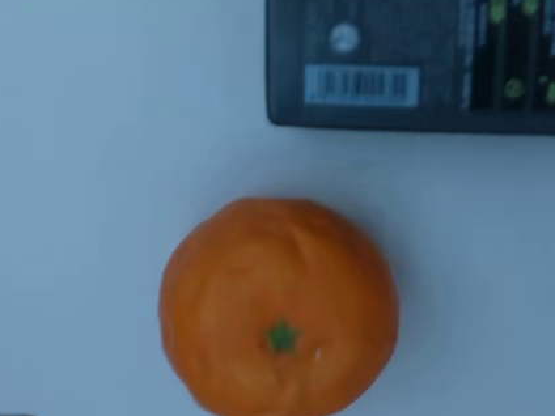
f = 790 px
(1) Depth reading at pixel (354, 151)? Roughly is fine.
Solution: ~28 cm
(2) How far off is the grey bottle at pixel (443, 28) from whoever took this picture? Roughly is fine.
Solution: ~24 cm
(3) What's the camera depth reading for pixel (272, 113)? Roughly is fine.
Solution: ~25 cm
